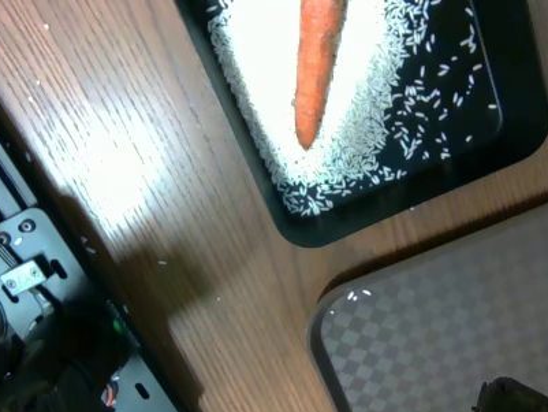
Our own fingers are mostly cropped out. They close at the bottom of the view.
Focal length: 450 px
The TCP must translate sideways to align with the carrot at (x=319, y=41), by 3 centimetres right.
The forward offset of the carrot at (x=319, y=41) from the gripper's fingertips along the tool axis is 23 centimetres.
